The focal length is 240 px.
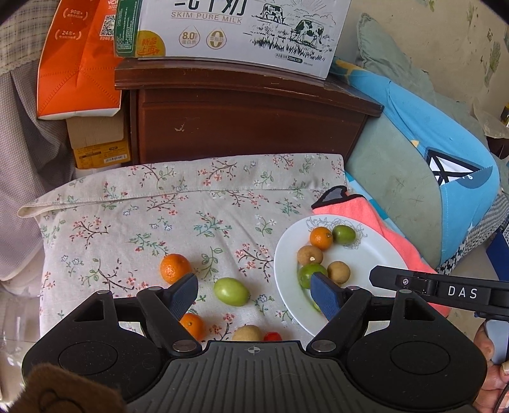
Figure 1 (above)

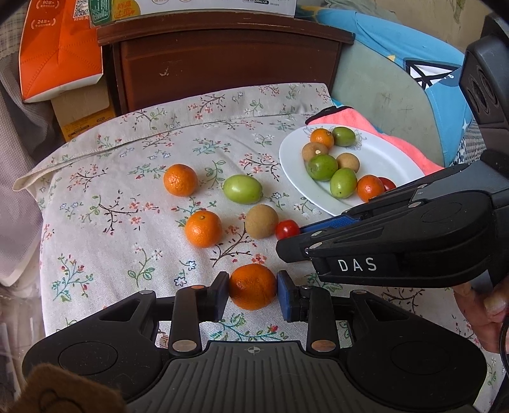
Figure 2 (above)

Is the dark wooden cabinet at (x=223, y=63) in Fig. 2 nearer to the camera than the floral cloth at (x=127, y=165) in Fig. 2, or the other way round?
floral cloth
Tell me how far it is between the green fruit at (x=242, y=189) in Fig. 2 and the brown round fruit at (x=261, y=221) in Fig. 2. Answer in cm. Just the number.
4.1
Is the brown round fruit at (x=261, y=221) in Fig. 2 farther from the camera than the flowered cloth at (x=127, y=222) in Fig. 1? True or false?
False.
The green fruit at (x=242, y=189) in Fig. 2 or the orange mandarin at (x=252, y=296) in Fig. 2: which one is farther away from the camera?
green fruit
